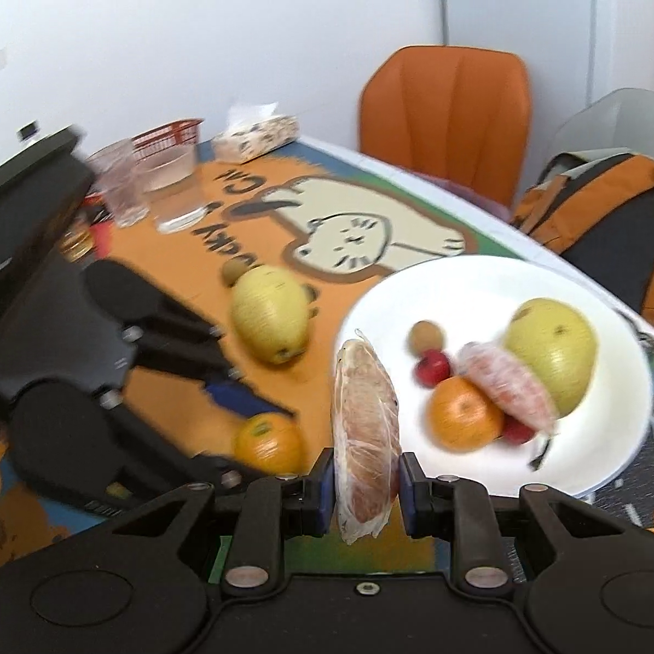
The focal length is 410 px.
Question: Which way should the wrist shift in the image, right or left, to go from hovering above the pomelo wedge to hovering above the tissue pack?
Answer: left

Question: If the arm on the image's right takes whichever of the two is further right, which does it take, the pomelo wedge or the tissue pack?
Answer: the pomelo wedge

Question: Which of the tissue pack or the pomelo wedge would need the larger backdrop to be photographed in full?
Answer: the tissue pack

Question: Would a photo of the pomelo wedge taken from the same distance as one of the tissue pack show it larger?
Answer: no

Question: Should a rope on the red basket located at x=167, y=133 be pulled leftwards to centre it in the frame?
Answer: no

Question: If a waterline drawn on the image rose steadily from its bottom edge, which of the pomelo wedge or the tissue pack would it reach last?
Answer: the tissue pack

